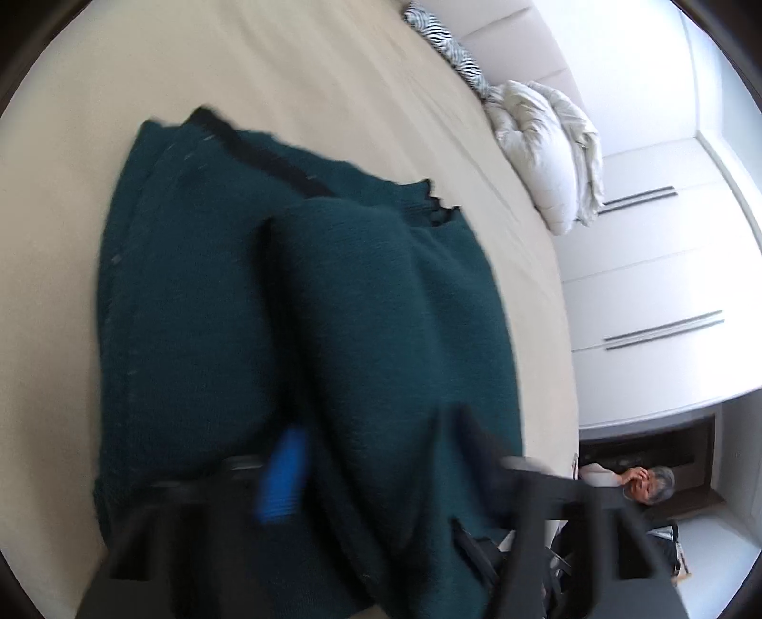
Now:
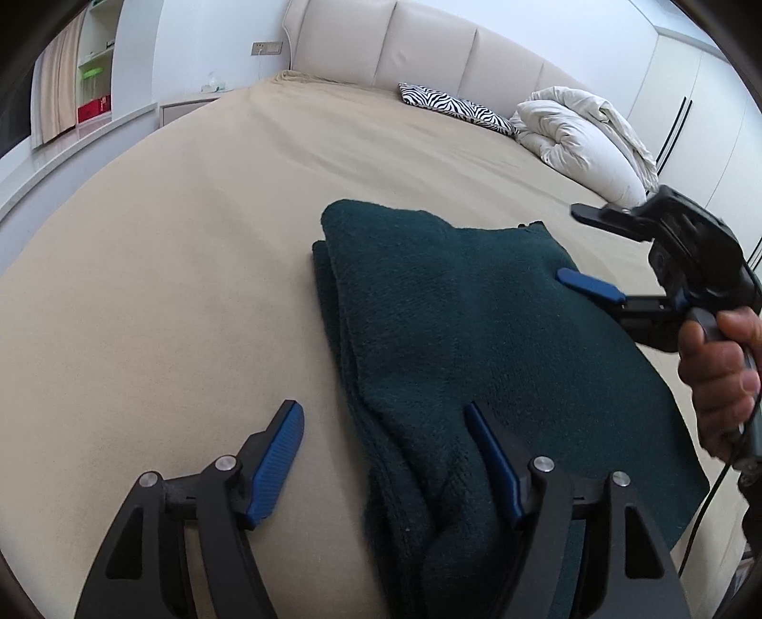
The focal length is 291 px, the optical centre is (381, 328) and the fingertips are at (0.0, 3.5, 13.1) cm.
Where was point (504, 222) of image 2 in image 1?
[404, 171]
